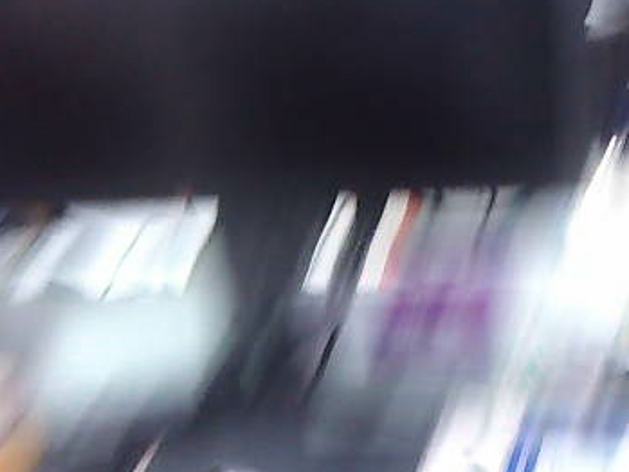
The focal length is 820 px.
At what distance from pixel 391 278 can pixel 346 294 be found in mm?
44

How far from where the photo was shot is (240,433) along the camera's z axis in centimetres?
72.9

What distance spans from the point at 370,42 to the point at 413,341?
0.330m

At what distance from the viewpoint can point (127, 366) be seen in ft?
2.644

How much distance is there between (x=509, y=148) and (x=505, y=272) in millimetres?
230

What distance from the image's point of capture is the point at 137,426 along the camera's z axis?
0.764 metres

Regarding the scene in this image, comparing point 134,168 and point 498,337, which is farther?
point 498,337

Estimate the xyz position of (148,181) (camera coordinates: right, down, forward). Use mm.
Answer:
(-111, -38, 575)

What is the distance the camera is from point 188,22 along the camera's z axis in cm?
51.6

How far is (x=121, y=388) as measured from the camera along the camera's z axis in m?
0.793

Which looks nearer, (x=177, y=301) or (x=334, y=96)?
(x=334, y=96)

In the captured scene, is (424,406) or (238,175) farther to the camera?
(424,406)

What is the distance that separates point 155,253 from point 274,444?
0.196 metres

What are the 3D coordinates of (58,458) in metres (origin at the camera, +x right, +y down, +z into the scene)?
(-0.211, 0.185, 0.746)

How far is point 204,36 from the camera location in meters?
0.517

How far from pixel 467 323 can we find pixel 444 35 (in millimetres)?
318

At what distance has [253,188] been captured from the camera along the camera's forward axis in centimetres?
55.1

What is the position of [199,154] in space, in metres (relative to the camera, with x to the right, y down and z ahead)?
(-0.075, -0.055, 0.553)

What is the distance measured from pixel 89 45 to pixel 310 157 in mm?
160

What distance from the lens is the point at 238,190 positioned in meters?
0.555

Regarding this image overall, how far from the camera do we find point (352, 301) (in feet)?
2.406
